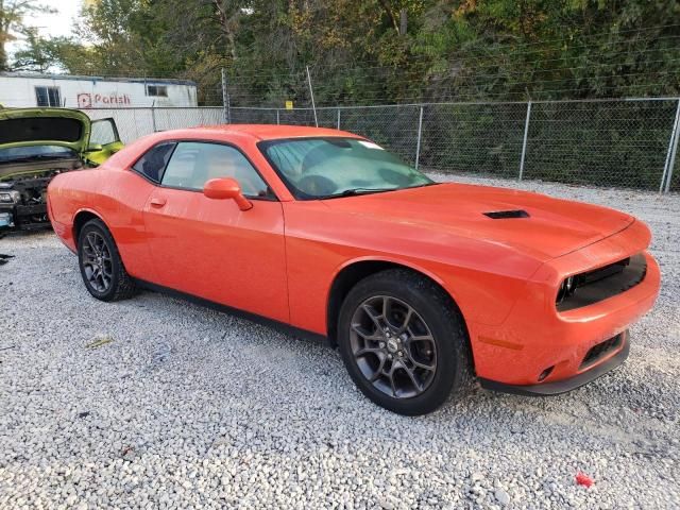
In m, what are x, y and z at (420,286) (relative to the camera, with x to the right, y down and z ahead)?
(0.39, 0.15, 2.49)

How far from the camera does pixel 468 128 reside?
45.4 feet

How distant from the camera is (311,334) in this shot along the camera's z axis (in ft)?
9.95

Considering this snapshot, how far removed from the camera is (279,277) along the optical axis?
3037mm

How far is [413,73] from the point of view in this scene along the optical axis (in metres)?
16.6

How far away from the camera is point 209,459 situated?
2.38 m

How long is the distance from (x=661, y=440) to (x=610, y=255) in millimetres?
910

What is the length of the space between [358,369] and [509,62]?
12961 millimetres

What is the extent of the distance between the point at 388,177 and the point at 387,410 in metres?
1.64

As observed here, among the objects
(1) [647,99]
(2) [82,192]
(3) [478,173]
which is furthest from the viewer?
(3) [478,173]

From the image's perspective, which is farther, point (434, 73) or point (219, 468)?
point (434, 73)

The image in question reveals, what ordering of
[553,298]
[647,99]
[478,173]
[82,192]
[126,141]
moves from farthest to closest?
[126,141] → [478,173] → [647,99] → [82,192] → [553,298]

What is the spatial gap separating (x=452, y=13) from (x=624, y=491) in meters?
15.5

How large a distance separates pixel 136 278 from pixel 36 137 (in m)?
4.77

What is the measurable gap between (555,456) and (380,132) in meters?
13.8

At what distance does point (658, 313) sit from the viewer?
3.95 m

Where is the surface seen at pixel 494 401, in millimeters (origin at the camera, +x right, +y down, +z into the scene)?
(848, 801, 2824)

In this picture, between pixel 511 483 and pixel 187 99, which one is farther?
pixel 187 99

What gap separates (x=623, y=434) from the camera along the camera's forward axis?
250cm

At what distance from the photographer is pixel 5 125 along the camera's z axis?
7.09 m

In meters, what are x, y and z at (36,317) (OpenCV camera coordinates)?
(-2.46, 0.50, 4.17)

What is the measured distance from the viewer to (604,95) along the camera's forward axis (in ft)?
39.2
